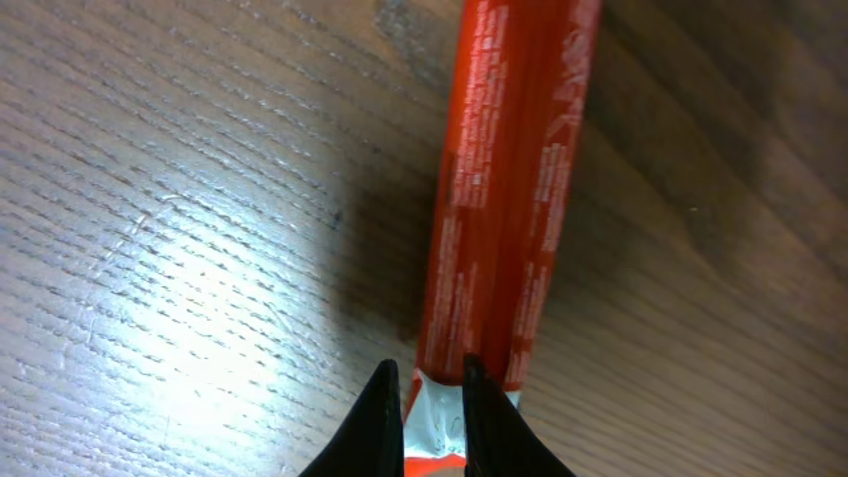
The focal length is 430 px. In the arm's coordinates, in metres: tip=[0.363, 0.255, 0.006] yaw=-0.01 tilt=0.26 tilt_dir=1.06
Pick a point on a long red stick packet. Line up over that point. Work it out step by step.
Long red stick packet: at (525, 37)
Spot straight below the gripper: (419, 394)
Offset right in the image ≈ 0.020 m
Offset up in the image ≈ 0.074 m
Image right, in the arm's axes = (cos(yaw), sin(yaw)) = (cos(-0.01), sin(-0.01)) = (1.000, -0.010)
Image up, in the arm's axes = (-sin(yaw), cos(yaw)) = (0.010, 1.000)
Move = offset right × image right + offset up × image up = 0.020 × (1.000, -0.010) + 0.074 × (0.010, 1.000) = (0.021, 0.074) m
Target = tip + move = (0.363, 0.255) + (0.021, 0.074) = (0.384, 0.329) m
Length of the move = √(0.021² + 0.074²) = 0.077 m
Already lined up (within 0.02 m)? 0.077 ≥ 0.02, so no
